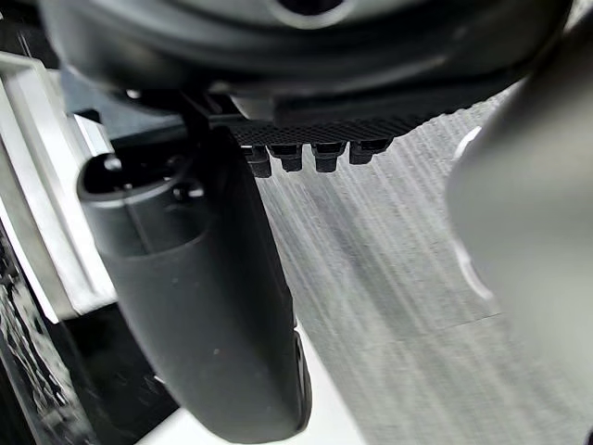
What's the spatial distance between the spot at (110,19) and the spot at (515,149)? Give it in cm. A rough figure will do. Roughly 10cm
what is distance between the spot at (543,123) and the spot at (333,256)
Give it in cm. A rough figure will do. Roughly 73cm
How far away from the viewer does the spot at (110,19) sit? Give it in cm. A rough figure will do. Roughly 4cm
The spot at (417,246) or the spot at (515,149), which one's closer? The spot at (515,149)
